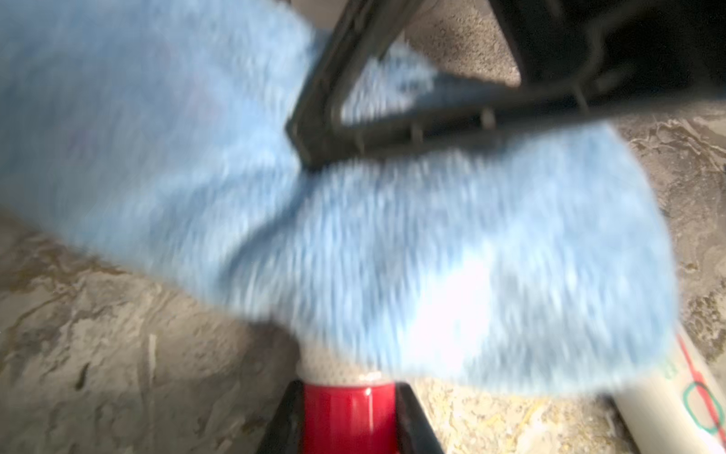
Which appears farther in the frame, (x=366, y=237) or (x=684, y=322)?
(x=684, y=322)

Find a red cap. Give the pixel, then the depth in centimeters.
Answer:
[347, 431], 7.7 centimeters

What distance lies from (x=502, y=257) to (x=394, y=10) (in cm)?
5.5

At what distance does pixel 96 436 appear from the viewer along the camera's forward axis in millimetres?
83

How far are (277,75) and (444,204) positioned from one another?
0.05 meters

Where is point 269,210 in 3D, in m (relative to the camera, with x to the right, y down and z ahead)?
(-0.022, -0.004, 0.070)

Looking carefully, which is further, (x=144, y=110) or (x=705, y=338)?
(x=705, y=338)

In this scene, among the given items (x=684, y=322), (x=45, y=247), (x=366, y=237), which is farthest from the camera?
(x=684, y=322)

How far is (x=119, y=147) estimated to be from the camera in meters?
0.07

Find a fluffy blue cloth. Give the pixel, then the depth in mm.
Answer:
(395, 254), 61 mm

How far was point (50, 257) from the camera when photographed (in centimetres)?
8.9

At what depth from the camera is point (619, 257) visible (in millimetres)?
58

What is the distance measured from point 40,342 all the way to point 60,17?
0.267 feet

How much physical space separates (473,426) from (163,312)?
0.370 ft

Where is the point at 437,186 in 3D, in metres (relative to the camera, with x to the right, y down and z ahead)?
(0.015, -0.008, 0.065)

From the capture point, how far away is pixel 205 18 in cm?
7.7

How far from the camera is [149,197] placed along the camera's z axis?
73mm

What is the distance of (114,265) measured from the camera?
0.09 metres

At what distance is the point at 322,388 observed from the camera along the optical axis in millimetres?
80
